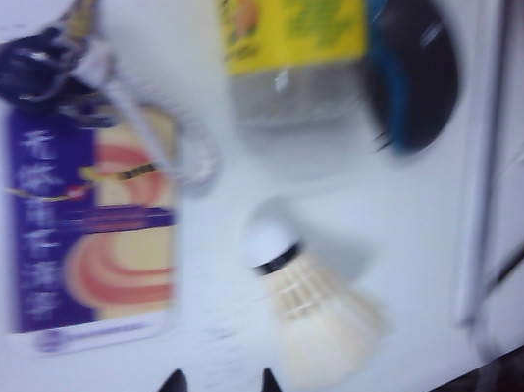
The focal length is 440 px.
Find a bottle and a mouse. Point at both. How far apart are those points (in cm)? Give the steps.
Bottle: at (292, 21), depth ≈ 17.4 cm
Mouse: at (410, 71), depth ≈ 23.5 cm
Gap across the image ≈ 6.5 cm
Depth gap = 23.5 − 17.4 = 6.1 cm
Distance = √(gap across the image² + depth gap²) = √(6.5² + 6.1²) = 8.9 cm
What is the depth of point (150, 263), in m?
0.216
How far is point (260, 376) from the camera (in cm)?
26.7
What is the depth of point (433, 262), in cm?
32.3
